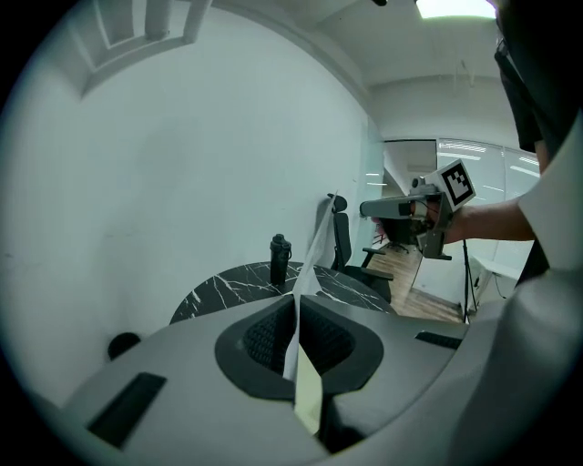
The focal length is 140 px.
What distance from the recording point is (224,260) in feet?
2.646

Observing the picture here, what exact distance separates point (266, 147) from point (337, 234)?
82.0 centimetres

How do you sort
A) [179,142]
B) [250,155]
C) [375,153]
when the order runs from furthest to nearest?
[375,153] → [250,155] → [179,142]

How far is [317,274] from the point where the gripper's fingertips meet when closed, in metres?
0.672

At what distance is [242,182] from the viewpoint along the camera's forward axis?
77.5cm

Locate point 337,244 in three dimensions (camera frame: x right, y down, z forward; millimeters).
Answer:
(375, 94, 1073)

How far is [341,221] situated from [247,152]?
93.9 centimetres

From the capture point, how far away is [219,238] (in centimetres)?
76.0

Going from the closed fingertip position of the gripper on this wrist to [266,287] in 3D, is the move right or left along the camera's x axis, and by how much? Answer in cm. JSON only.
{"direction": "left", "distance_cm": 11.7}

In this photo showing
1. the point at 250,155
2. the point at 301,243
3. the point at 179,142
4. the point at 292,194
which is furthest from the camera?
the point at 301,243

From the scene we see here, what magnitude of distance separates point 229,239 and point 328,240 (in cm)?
102.4

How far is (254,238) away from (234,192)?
32.4cm

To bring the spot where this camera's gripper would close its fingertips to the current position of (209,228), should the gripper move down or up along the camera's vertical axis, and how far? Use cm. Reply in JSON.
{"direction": "up", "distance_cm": 7.6}

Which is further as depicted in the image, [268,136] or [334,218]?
[334,218]

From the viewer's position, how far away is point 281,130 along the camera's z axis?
84.5 cm

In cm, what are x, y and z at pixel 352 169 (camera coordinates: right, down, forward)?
(75.3, -76.9, 150.3)

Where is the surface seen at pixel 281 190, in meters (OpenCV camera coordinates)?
(-0.065, -0.305, 0.966)

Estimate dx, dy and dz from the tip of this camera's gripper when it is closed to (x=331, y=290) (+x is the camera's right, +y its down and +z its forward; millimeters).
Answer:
(177, 215, 483)

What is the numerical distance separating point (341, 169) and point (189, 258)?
1550mm

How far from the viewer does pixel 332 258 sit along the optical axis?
1.552m

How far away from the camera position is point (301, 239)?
120.7cm

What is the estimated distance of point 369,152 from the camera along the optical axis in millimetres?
1720

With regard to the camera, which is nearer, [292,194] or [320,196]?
[292,194]

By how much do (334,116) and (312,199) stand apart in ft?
3.141

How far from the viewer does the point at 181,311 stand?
34.1 centimetres

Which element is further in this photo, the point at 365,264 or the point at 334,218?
the point at 365,264

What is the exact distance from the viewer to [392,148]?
2077 millimetres
